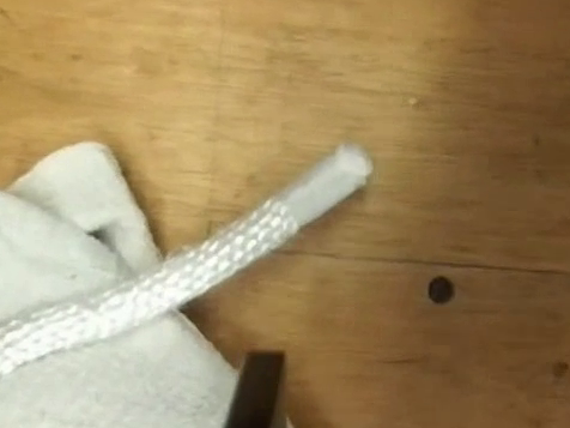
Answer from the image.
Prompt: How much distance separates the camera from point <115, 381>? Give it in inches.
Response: 10.5 in.

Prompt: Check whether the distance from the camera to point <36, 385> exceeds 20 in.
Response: No.

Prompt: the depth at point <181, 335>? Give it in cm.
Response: 27.6 cm.

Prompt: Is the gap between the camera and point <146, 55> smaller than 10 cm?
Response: No.

